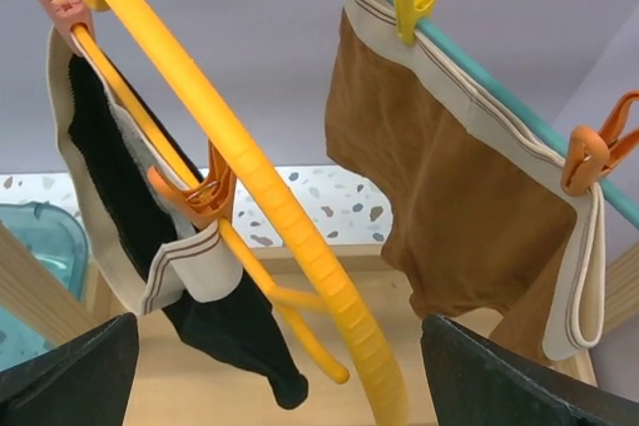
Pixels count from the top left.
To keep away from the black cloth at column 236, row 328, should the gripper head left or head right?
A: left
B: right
B
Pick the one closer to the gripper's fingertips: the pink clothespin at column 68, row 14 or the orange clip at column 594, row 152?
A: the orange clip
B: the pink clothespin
A
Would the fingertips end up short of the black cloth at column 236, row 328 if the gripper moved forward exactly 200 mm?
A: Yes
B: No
B
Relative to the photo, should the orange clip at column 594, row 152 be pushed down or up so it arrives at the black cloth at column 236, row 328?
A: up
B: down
B
